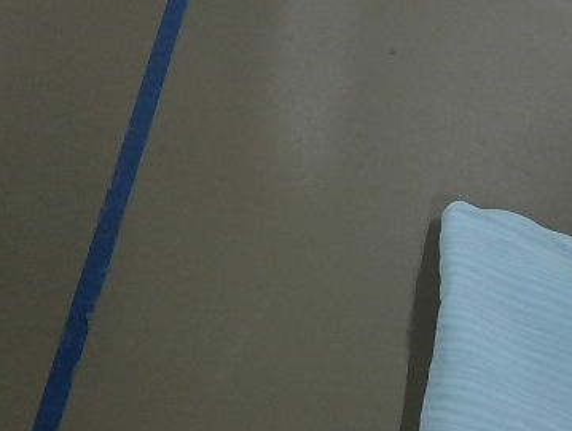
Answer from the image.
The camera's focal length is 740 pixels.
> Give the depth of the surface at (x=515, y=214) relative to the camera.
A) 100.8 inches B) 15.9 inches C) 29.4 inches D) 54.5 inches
B)
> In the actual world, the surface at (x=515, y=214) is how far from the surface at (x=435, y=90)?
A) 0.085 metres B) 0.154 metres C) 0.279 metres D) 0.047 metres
A)
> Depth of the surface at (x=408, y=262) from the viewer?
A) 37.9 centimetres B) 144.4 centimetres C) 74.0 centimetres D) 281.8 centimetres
A)
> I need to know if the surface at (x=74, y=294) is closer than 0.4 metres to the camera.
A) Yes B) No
A)
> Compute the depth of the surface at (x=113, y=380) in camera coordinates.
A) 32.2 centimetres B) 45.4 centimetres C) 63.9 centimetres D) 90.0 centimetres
A)
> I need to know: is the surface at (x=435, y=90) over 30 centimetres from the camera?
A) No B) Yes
B)
